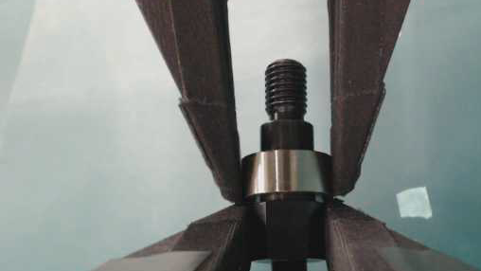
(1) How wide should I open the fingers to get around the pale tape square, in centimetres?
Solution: 1.2 centimetres
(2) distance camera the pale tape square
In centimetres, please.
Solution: 22.2 centimetres
